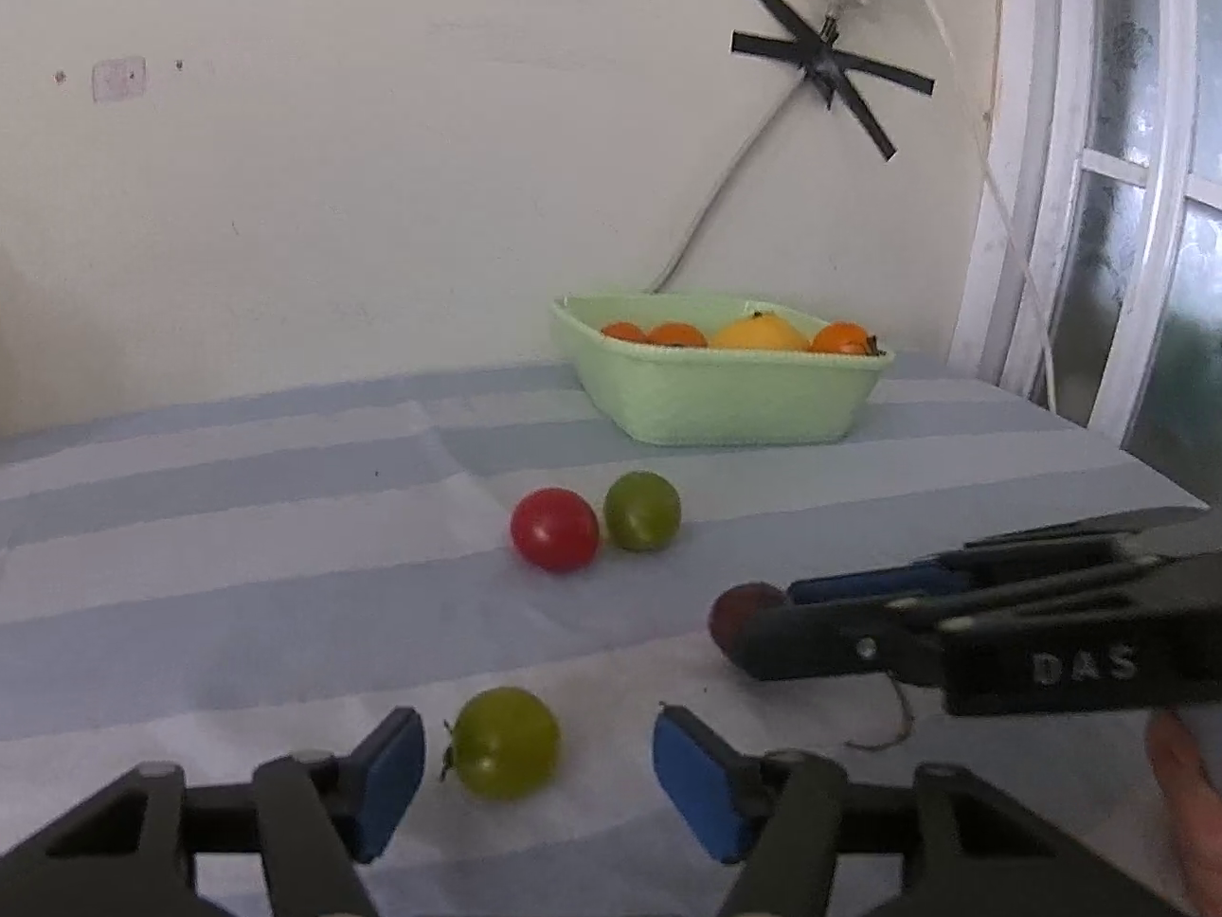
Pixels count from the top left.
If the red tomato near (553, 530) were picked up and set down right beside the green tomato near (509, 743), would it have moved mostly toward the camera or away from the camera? toward the camera
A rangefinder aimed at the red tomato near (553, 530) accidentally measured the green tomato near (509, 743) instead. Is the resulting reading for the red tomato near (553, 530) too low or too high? too low
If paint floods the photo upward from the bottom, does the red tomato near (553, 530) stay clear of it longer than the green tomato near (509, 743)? yes
